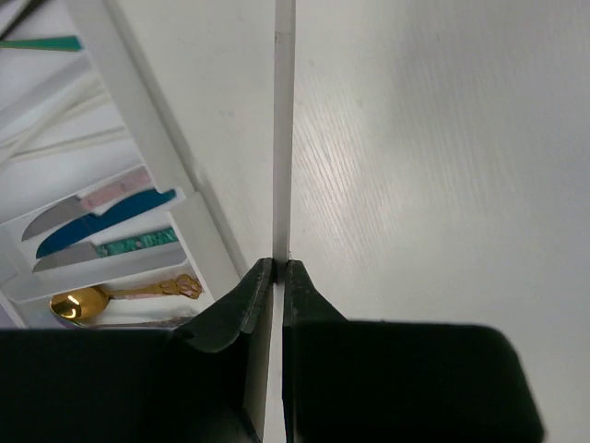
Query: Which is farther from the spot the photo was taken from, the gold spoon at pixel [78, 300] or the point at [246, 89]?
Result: gold spoon at pixel [78, 300]
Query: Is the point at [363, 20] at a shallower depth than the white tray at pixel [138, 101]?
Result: Yep
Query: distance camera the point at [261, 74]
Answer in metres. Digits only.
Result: 0.232
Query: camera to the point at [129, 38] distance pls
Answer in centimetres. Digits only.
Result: 25.0
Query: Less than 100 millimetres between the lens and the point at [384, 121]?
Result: Nope
